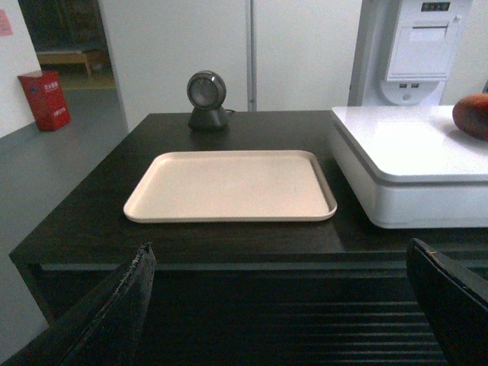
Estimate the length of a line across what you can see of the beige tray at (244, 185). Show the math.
True size ≈ 30.4 cm
Edge pixels: (136, 187), (328, 185)
Apparent size = √((328 − 136)² + (187 − 185)²) = 192 px
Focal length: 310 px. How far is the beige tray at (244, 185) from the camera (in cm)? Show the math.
Distance from the camera = focal length × true size ÷ apparent size = 310 × 30.4 ÷ 192 = 49.1 cm
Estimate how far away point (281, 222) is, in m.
0.417
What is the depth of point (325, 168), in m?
0.549
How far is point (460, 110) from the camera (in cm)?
44.1
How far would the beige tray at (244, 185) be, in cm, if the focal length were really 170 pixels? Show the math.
Distance from the camera = focal length × true size ÷ apparent size = 170 × 30.4 ÷ 192 = 26.9 cm
